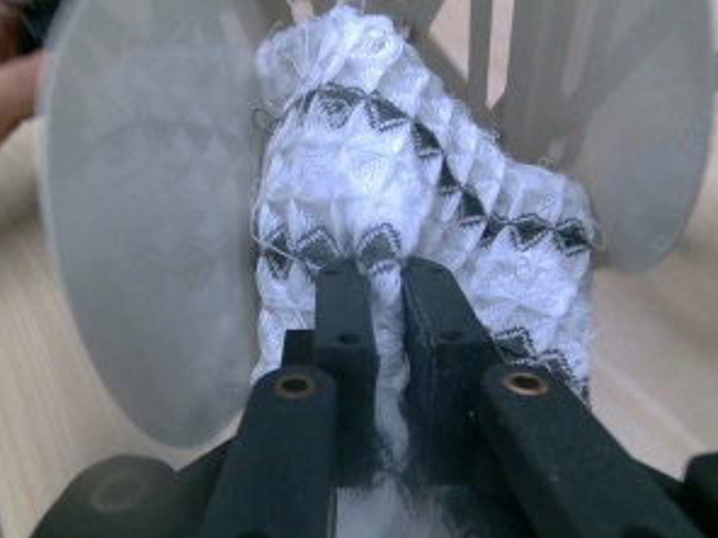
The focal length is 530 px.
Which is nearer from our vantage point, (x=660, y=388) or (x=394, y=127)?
(x=394, y=127)

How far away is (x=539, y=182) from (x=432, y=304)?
71 millimetres

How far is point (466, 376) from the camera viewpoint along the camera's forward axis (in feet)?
0.26

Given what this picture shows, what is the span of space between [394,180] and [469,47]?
87 millimetres

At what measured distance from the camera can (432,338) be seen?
8.1 cm

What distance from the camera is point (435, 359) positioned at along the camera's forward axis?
79 mm

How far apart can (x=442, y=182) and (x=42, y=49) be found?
20.5 centimetres

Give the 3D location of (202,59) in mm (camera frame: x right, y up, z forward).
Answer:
(-46, 62, 153)

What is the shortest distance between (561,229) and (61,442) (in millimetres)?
216

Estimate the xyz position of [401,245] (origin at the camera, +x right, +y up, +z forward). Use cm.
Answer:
(0.9, 0.5, 11.8)

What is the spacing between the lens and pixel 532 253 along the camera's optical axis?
0.13 m

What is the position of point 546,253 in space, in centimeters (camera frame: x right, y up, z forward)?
(4.5, 0.4, 12.8)

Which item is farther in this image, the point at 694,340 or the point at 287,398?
the point at 694,340

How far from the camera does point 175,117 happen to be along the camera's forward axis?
14.9cm

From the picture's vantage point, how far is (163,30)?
0.14 meters

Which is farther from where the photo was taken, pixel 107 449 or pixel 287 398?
pixel 107 449

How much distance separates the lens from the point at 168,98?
14.7 cm

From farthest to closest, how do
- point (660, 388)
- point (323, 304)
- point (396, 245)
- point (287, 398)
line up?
point (660, 388) → point (396, 245) → point (323, 304) → point (287, 398)

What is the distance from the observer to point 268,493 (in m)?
0.05

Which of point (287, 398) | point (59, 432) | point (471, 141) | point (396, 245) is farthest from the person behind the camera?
point (59, 432)

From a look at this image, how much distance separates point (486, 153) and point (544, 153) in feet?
0.28

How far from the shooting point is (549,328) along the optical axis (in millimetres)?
117
